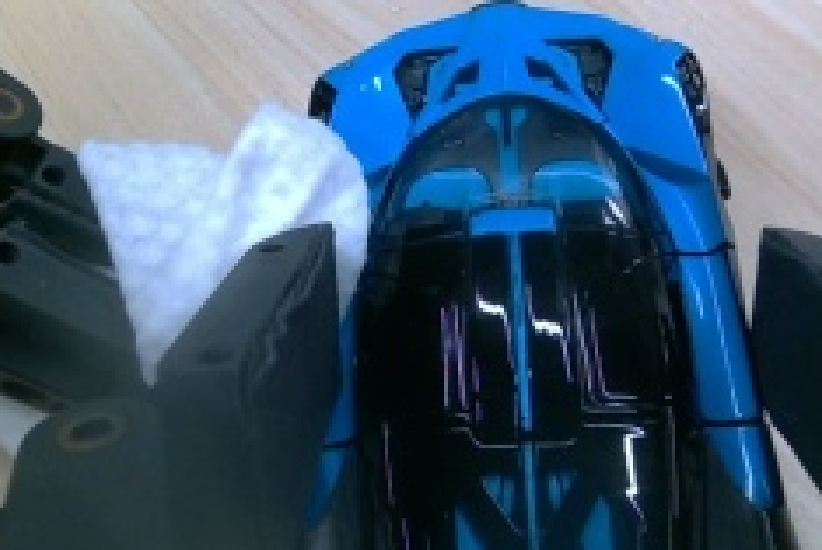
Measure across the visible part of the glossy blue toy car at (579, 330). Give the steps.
Actual size: about 5.1 cm
Edges: (350, 336), (741, 326)
Size in the image = sqrt((741 - 350)^2 + (336 - 326)^2) = 391 px
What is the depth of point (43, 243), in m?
0.10
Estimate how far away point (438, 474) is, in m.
0.09
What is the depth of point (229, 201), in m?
0.09
